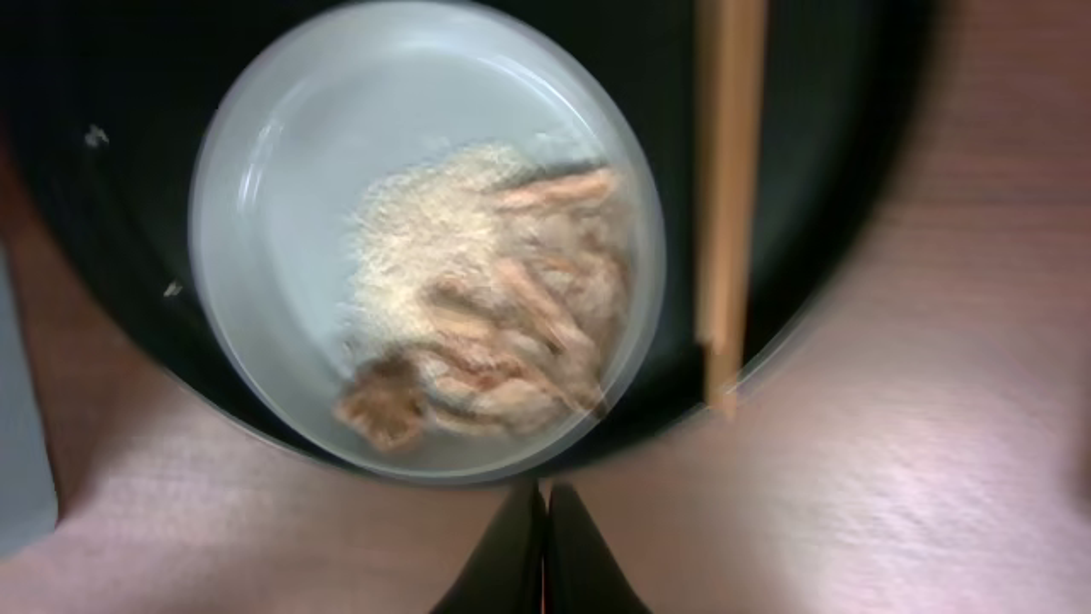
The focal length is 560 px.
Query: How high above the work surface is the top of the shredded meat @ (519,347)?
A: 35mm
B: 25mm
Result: B
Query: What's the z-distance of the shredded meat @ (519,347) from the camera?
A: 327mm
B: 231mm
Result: B
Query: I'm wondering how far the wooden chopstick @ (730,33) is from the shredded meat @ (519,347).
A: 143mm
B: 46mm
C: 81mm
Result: A
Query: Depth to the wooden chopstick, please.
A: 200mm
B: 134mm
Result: A
